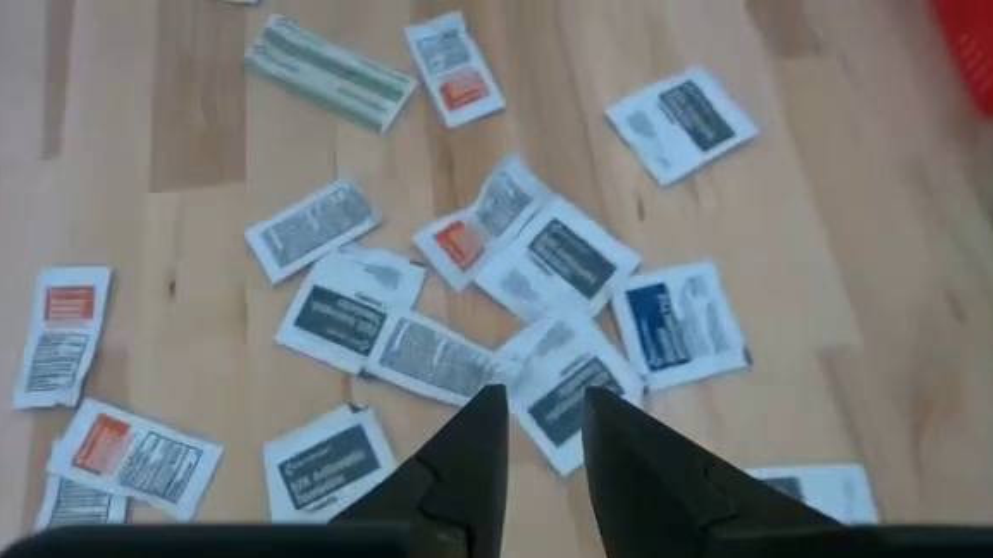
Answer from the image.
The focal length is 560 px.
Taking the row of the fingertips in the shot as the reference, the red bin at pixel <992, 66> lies above it.
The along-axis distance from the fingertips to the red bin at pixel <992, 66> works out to 0.185 m.
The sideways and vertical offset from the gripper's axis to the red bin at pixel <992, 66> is 0.217 m right and 0.073 m up.
